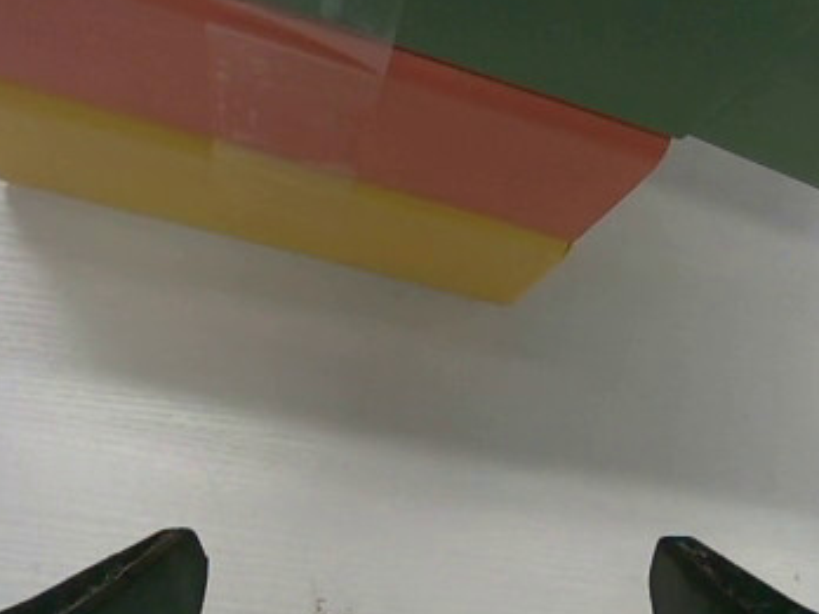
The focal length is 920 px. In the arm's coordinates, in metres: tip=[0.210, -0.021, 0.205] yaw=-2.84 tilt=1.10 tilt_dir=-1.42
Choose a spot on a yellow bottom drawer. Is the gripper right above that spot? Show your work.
Yellow bottom drawer: at (55, 144)
Spot straight below the gripper: (296, 592)
Gap right in the image ≈ -0.086 m
Gap up in the image ≈ 0.135 m
Image right, in the arm's axes = (cos(yaw), sin(yaw)) = (cos(-2.84), sin(-2.84)) = (-0.955, -0.297)
Image up, in the arm's axes = (-sin(yaw), cos(yaw)) = (0.297, -0.955)
Move = gap right × image right + gap up × image up = -0.086 × (-0.955, -0.297) + 0.135 × (0.297, -0.955) = (0.122, -0.103) m
Target = tip + move = (0.210, -0.021) + (0.122, -0.103) = (0.332, -0.124) m
Length of the move = √(0.122² + (-0.103)²) = 0.160 m
Lined up (within 0.02 m)? 0.160 ≥ 0.02, so no
